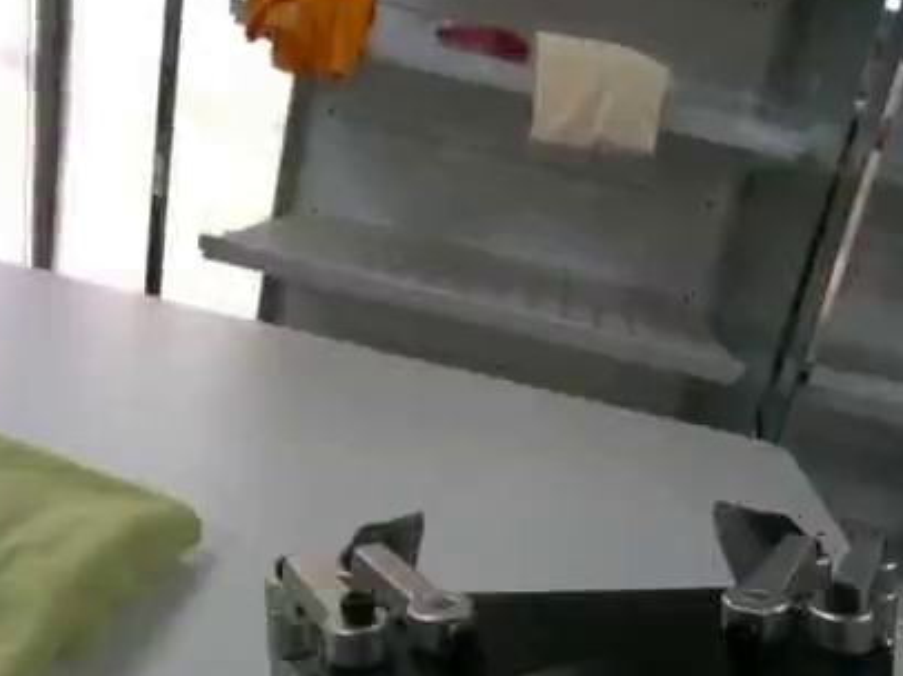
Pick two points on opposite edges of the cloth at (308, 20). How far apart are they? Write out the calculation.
Physical size ≈ 18.3 cm
Edges: (248, 14), (370, 27)
Size in pixels = √((370 − 248)² + (27 − 14)²) = 123 px
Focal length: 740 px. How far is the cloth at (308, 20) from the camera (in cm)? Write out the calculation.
Distance from the camera = focal length × physical size ÷ size in pixels = 740 × 18.3 ÷ 123 = 110.1 cm
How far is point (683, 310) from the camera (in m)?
1.474
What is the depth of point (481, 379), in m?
0.651
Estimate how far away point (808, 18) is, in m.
1.332
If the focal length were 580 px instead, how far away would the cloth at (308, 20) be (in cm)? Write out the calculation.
Distance from the camera = focal length × physical size ÷ size in pixels = 580 × 18.3 ÷ 123 = 86.3 cm
